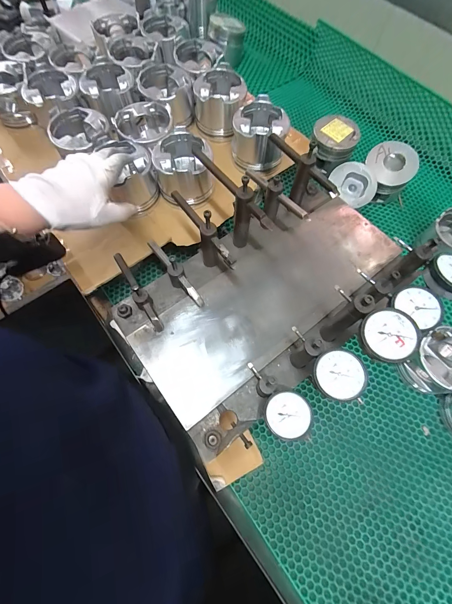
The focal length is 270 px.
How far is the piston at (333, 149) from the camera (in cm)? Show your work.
Opposite edges: (328, 114), (328, 175)
Actual size ~ 13.9 cm
Apparent size = 175 - 114 = 61 px
Depth = focal length * actual size / apparent size = 270 * 13.9 / 61 = 61.5 cm
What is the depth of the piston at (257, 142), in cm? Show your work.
Opposite edges: (262, 94), (262, 173)
Actual size ~ 15.0 cm
Apparent size = 173 - 94 = 79 px
Depth = focal length * actual size / apparent size = 270 * 15.0 / 79 = 51.3 cm
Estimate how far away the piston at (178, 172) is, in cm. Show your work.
Opposite edges: (175, 129), (175, 205)
Actual size ~ 13.3 cm
Apparent size = 205 - 129 = 76 px
Depth = focal length * actual size / apparent size = 270 * 13.3 / 76 = 47.2 cm
